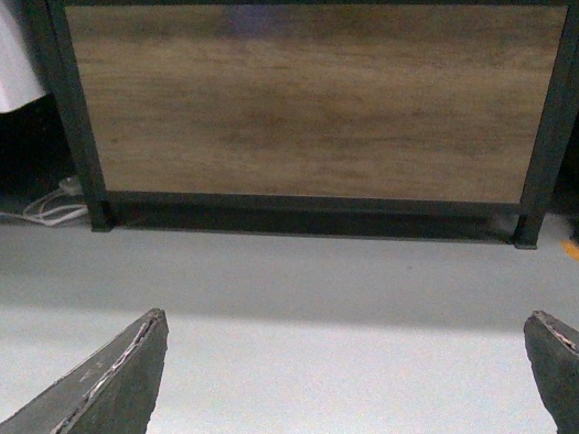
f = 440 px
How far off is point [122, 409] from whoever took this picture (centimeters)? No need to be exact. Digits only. 8
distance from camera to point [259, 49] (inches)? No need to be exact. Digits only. 34
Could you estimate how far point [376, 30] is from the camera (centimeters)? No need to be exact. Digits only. 82
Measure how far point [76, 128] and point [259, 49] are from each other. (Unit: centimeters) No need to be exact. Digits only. 46
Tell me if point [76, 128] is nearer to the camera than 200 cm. yes
